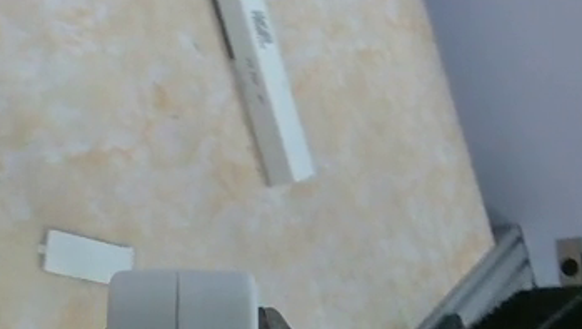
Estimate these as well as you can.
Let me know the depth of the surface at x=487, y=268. Maybe 821 millimetres.
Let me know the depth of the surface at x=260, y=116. Maybe 540 millimetres.
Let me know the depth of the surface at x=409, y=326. Maybe 675 millimetres.
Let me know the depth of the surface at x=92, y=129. Maybe 429 millimetres.
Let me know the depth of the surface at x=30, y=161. Maybe 390 millimetres.
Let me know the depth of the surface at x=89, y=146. Maybe 425 millimetres.
